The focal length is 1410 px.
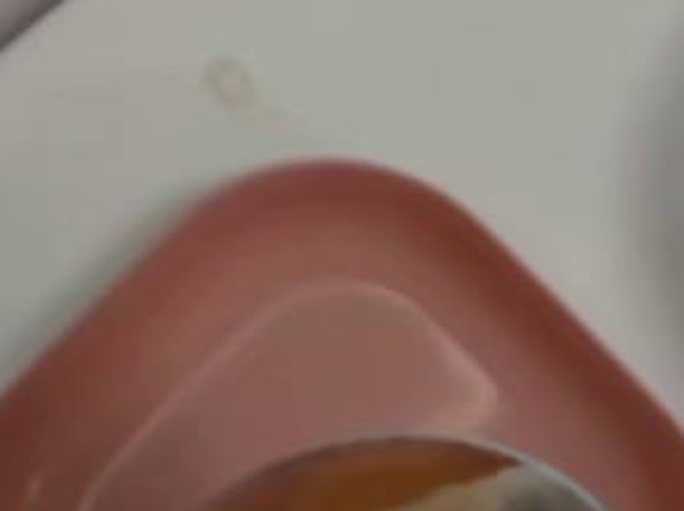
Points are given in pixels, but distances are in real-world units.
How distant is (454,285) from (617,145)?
0.146ft

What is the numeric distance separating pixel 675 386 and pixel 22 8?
0.156 m

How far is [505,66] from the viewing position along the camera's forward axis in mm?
296

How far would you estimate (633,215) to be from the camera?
289mm

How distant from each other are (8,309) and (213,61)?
66 millimetres

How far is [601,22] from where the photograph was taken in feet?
0.976

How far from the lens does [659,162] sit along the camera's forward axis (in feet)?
0.955

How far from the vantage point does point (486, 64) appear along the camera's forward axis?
29.6 centimetres

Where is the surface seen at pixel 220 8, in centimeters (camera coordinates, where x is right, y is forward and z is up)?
(-2.5, 29.9, 5.1)

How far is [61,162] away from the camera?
0.955 feet

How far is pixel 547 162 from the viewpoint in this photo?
29.1 cm

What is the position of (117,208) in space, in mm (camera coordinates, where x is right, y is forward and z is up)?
(-45, 289, 9)

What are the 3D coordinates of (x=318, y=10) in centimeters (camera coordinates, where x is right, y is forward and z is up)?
(-0.5, 30.0, 5.1)

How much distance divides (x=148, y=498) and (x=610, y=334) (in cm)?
9.7

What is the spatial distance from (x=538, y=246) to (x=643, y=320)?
0.026 metres

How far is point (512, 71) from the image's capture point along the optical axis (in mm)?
296

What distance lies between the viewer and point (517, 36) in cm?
29.8
